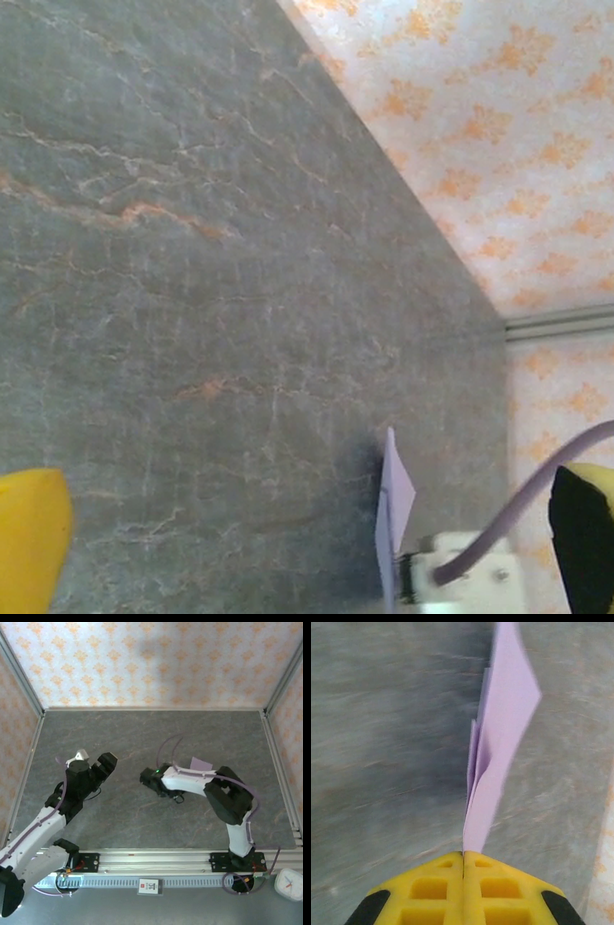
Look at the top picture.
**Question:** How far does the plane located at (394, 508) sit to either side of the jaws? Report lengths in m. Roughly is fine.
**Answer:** 0.07 metres to the right

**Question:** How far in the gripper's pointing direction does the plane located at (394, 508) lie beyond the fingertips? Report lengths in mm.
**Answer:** 261 millimetres

